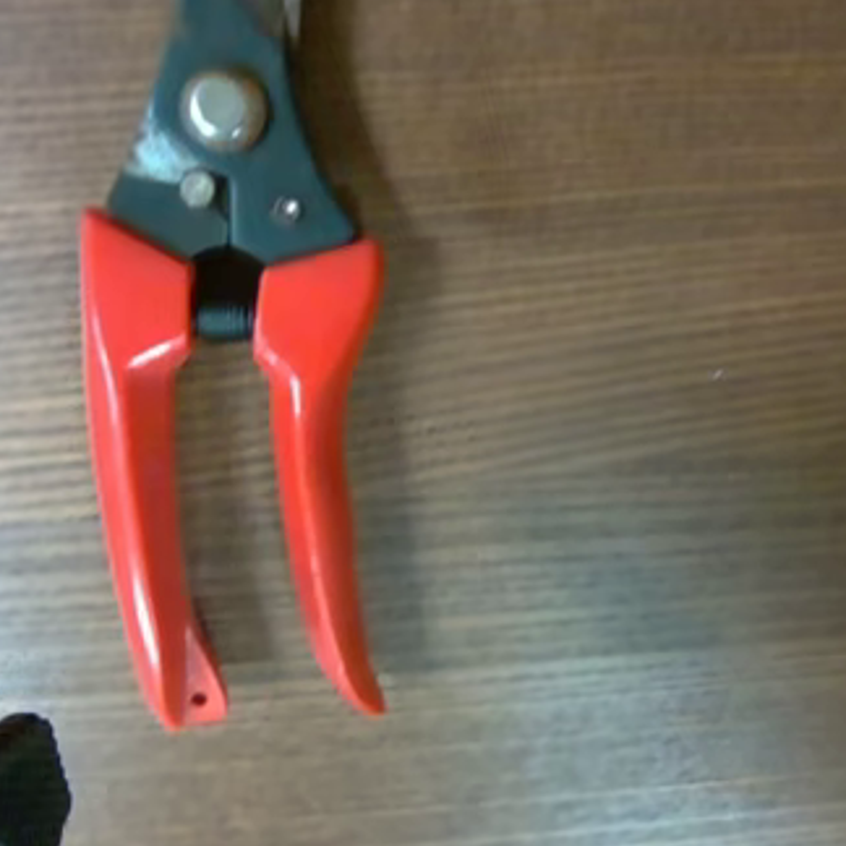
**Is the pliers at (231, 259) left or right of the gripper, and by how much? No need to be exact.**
It's 4 centimeters left.

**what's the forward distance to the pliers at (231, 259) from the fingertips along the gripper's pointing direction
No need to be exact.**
7 centimeters.

